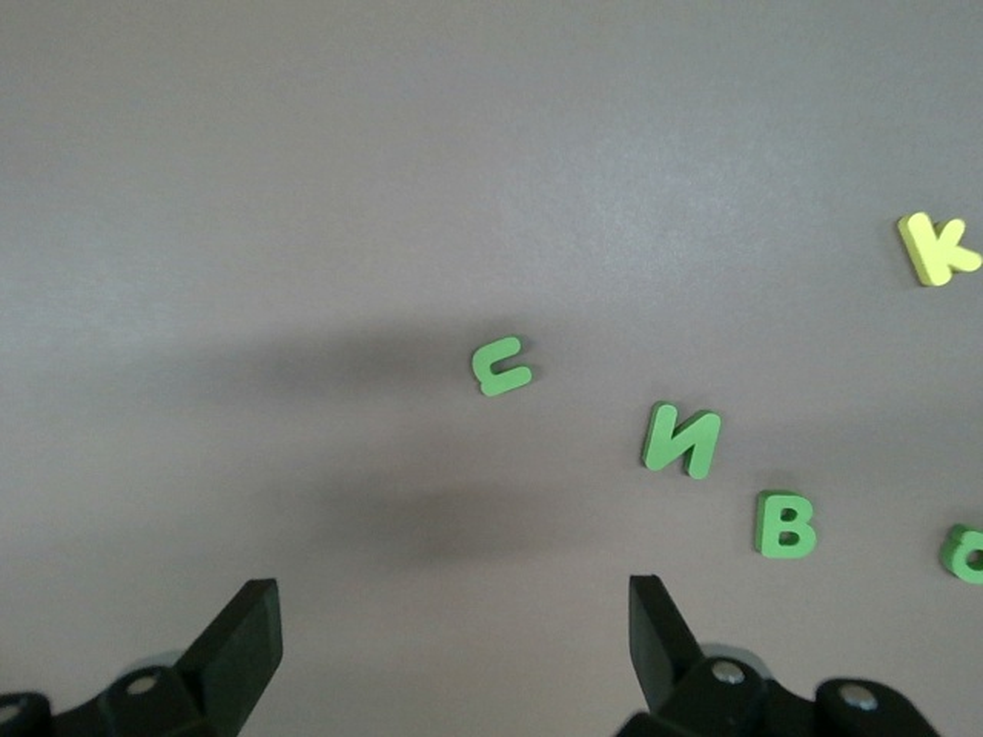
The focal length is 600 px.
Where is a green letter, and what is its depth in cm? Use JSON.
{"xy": [695, 438], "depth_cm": 27.2}
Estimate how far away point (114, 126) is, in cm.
27.2
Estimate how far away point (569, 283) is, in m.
0.27
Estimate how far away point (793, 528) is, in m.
0.28
